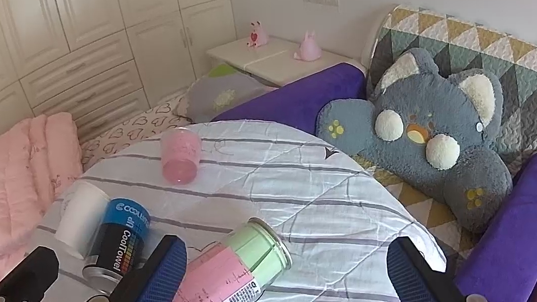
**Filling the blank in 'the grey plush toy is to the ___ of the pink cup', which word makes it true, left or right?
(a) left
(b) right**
b

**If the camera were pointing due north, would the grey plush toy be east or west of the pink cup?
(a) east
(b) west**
a

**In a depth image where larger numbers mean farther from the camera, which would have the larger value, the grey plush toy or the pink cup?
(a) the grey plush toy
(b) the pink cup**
a

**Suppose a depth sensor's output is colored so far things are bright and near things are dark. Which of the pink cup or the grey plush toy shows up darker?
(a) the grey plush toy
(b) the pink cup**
b

